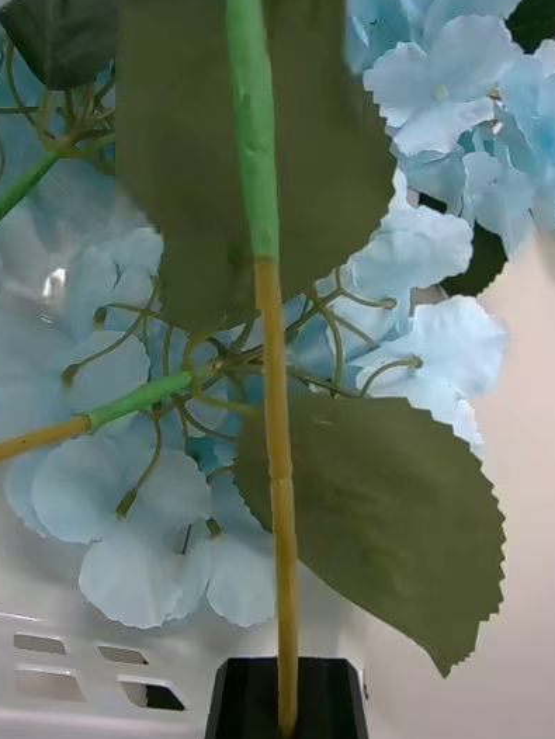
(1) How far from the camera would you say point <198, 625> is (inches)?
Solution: 8.0 inches
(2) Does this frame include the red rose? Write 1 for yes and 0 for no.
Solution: 0
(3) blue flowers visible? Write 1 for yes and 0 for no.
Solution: 1
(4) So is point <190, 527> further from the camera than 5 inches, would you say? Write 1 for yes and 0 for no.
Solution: 1
